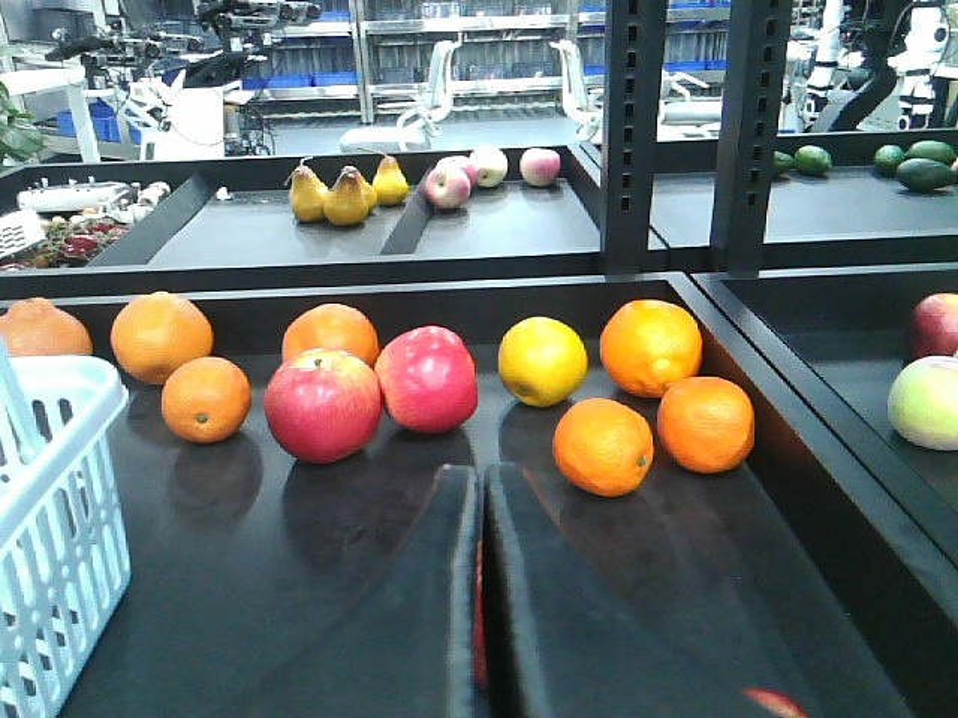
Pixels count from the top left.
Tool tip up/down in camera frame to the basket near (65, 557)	Down
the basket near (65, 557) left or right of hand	Left
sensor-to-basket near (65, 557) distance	401 millimetres
